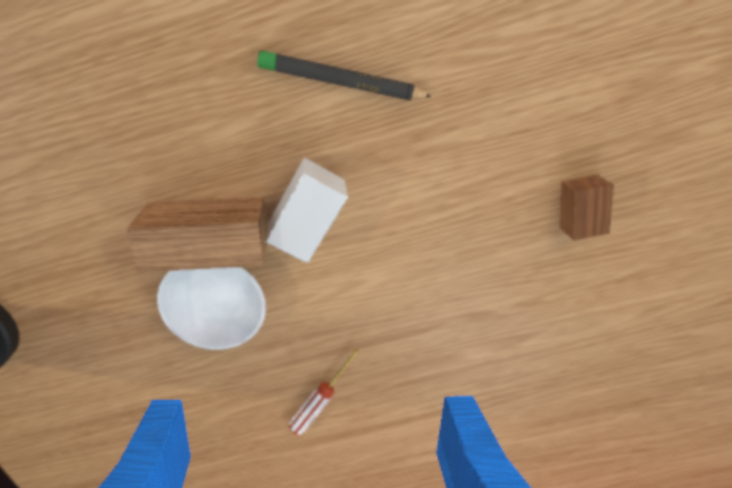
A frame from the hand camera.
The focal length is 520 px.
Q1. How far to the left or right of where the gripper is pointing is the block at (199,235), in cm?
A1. 9.0 cm left

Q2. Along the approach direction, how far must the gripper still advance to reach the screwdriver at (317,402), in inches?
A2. Approximately 12.4 in

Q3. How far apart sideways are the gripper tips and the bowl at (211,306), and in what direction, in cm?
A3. 10.1 cm left

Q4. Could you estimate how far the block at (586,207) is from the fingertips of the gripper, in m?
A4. Approximately 0.380 m

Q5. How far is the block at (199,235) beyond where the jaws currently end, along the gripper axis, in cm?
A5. Approximately 26.8 cm

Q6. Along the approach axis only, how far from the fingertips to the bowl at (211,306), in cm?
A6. Approximately 32.7 cm

